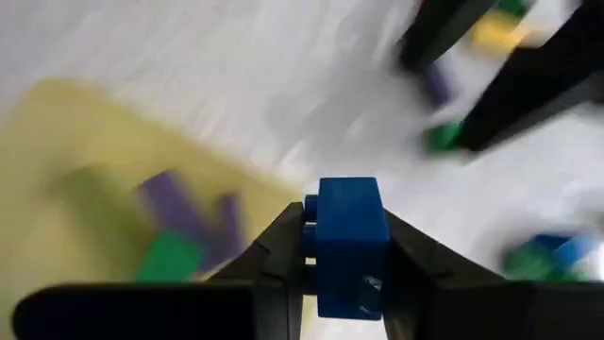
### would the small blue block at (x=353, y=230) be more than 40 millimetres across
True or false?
False.

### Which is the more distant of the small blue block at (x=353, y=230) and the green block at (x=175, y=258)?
green block

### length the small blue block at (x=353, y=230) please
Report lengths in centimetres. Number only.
4.4

